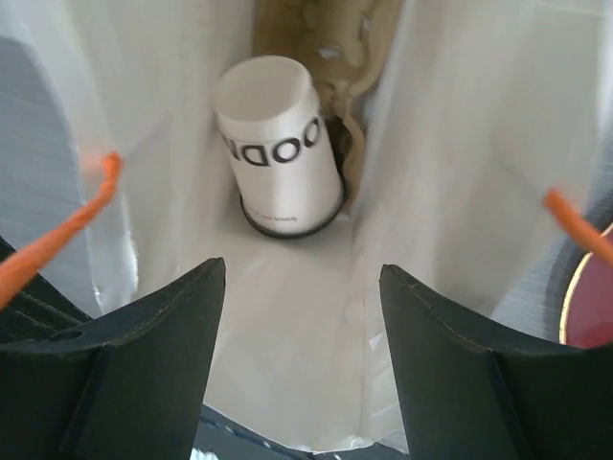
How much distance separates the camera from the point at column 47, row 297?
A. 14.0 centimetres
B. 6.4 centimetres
A. 14.0 centimetres
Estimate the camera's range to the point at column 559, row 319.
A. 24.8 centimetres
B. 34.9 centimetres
B. 34.9 centimetres
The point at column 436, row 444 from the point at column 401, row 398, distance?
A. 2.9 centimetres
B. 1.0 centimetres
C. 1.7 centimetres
A. 2.9 centimetres
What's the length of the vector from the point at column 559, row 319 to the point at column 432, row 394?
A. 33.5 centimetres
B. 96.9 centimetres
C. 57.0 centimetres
A. 33.5 centimetres
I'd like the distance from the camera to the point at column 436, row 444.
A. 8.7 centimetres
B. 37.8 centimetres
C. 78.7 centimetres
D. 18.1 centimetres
A. 8.7 centimetres
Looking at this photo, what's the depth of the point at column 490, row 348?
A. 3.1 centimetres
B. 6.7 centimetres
B. 6.7 centimetres
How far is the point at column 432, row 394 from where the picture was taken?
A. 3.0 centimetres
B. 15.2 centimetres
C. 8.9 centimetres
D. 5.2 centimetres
C. 8.9 centimetres
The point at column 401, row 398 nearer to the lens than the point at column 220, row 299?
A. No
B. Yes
B. Yes
